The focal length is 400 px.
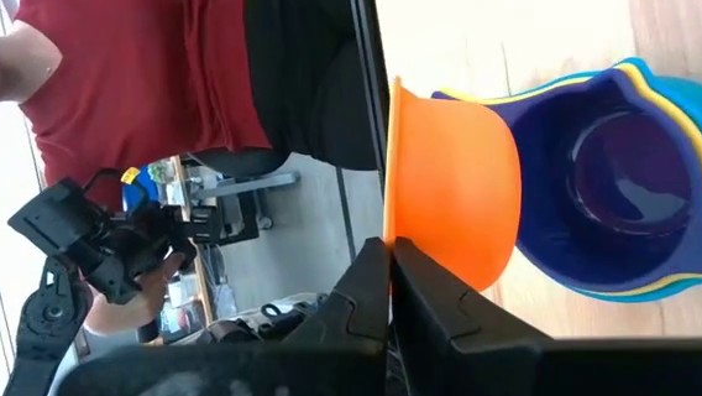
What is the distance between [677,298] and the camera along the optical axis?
174mm

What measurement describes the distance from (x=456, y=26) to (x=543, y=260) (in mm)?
162

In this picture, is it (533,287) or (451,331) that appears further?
(533,287)

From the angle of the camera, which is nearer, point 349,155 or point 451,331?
point 451,331

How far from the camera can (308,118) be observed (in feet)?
2.09

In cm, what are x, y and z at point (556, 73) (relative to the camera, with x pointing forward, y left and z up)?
(20.1, -10.5, 6.4)

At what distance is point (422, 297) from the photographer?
0.07 m

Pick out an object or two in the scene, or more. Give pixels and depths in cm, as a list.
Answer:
- red shirt [146,55]: 58.0 cm
- orange cup [448,198]: 11.1 cm

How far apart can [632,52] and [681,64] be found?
2.0cm

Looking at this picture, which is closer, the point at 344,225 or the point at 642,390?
the point at 642,390

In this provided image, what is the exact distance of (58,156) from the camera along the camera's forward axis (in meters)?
0.57

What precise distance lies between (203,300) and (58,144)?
2.74 meters

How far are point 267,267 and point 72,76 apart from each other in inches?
109.00

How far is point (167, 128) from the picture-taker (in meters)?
0.61

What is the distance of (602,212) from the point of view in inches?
7.30

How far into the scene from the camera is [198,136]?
66.2 cm

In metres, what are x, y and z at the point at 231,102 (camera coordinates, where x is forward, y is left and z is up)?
(0.641, 0.190, 0.153)

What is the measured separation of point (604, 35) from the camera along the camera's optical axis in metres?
0.18
